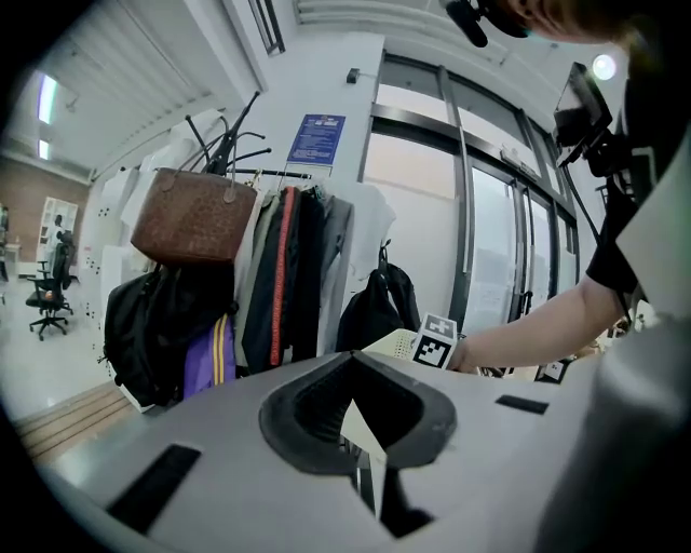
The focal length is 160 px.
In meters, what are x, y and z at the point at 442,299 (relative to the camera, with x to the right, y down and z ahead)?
(0.760, 0.218, 1.189)

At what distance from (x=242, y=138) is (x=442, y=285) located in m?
1.903

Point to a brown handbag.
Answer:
(189, 221)

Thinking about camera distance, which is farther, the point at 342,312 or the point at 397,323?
the point at 342,312

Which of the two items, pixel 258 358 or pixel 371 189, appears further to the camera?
pixel 371 189

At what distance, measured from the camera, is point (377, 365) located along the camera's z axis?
8.6 centimetres

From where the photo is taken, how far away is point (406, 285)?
2.296ft

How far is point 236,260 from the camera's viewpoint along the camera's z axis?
1.629 feet

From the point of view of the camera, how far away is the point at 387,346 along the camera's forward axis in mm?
432

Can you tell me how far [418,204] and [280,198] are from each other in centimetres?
111.2

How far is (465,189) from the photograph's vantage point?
1.129m

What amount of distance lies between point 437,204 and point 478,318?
105.2 centimetres

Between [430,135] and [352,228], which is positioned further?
[430,135]

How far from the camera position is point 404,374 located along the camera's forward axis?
0.074 metres

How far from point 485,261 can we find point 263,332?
167.1 cm

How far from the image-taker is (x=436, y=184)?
4.068 feet

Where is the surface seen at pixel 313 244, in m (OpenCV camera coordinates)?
(-0.118, -0.100, 0.574)

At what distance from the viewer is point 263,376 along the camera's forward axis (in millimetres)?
72
